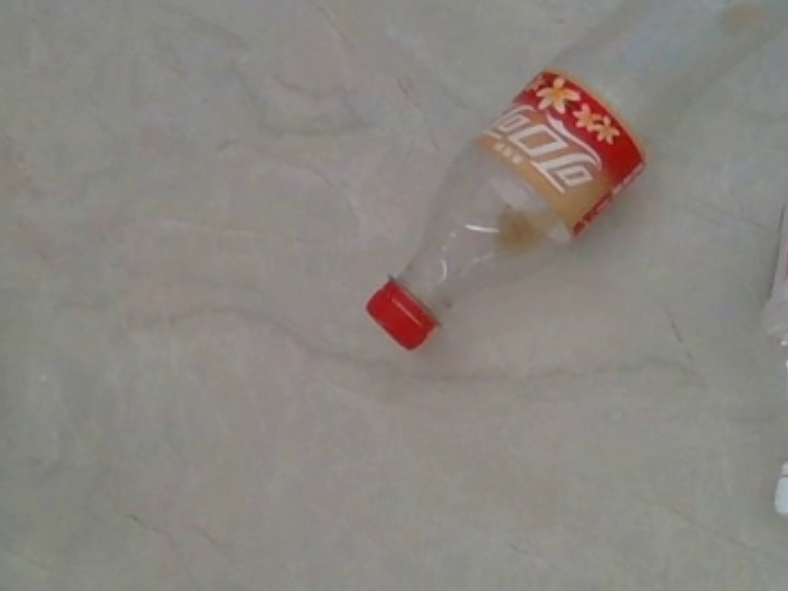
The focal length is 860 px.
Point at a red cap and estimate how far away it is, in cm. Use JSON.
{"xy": [397, 309], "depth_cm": 36.9}
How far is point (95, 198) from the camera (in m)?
0.50
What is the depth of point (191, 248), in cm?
46.9
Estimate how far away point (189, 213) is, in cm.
47.6
